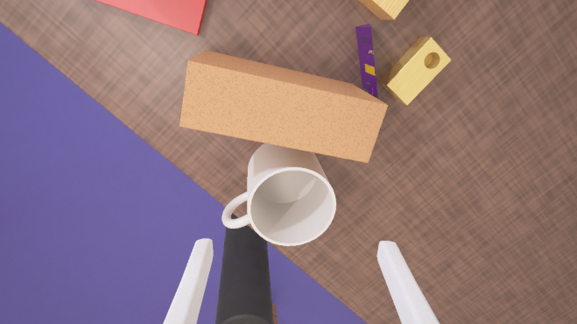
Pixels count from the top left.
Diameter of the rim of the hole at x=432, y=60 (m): 0.018
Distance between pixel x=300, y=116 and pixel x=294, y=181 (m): 0.159
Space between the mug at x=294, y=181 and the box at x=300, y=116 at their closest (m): 0.024
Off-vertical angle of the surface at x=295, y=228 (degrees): 0
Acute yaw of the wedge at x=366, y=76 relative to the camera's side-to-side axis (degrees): 79
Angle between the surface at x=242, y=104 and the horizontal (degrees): 0
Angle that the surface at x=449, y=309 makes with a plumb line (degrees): 90
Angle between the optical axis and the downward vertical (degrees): 22
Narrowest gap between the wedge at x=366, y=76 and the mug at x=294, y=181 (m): 0.075
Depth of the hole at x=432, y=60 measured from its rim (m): 0.018
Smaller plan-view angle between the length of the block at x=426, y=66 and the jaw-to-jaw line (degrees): 50
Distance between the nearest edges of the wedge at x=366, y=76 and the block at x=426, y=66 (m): 0.005
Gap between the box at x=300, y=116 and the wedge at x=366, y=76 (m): 0.012
